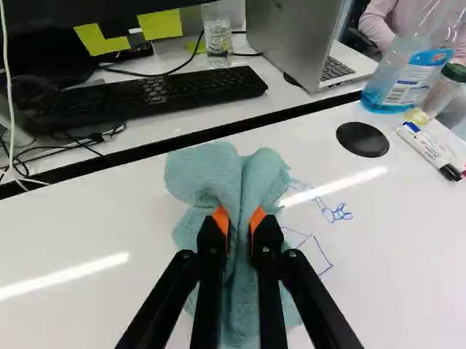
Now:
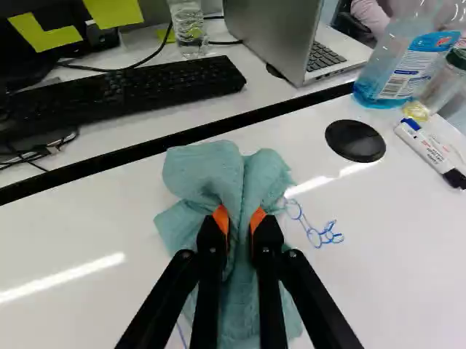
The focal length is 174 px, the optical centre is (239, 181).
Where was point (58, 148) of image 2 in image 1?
[111, 137]
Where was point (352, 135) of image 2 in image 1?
[359, 135]
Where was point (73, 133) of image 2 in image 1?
[122, 125]
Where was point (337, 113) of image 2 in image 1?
[347, 117]
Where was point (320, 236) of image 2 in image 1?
[333, 214]
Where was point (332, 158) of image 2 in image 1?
[342, 154]
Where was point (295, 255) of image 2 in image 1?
on the gripper
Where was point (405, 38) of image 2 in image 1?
[405, 54]
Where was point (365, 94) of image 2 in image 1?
[372, 101]
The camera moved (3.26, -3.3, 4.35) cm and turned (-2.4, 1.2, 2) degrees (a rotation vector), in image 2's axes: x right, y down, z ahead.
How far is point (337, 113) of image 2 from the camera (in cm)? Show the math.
Same point in image 1: (347, 117)
Lens distortion: small
Corrected for the turn = (347, 117) rotated by (2.4, -1.2, -2) degrees = (341, 106)
Disparity in y = 106 − 113 = -7 px, too small to triangulate
Depth ≈ 30.4 cm
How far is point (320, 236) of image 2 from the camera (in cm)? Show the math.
Same point in image 1: (333, 214)
Lens distortion: small
Corrected for the turn = (333, 214) rotated by (2.4, -1.2, -2) degrees = (329, 203)
Disparity in y = 203 − 236 = -33 px
Pixels from centre = 203 − 181 = 22 px
Depth = (focal length × move down − pixels from centre × move ahead) / disparity = (174 × (-3.3) − 22 × 4.35) / (-33) = (-574.2 − 95.7) / (-33) = -669.9 / (-33) = 20.3 cm
